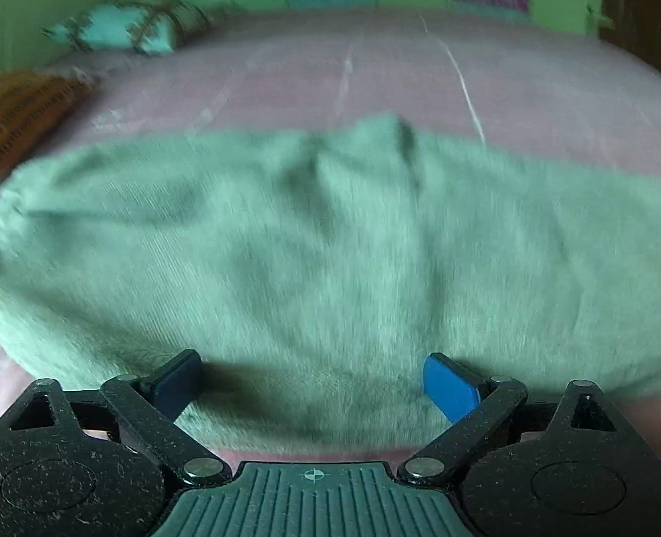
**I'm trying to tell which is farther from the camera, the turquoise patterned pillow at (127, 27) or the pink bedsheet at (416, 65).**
the turquoise patterned pillow

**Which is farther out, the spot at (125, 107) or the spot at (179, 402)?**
the spot at (125, 107)

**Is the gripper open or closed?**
The gripper is open.

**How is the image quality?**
Dim and slightly blurry.

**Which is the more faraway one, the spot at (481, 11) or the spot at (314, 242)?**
the spot at (481, 11)

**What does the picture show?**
A gripper with blue-padded fingers is in front of a green cloth lying on a pinkish bed, with pillows behind it.

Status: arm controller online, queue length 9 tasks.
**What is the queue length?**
The queue length is 9 tasks.

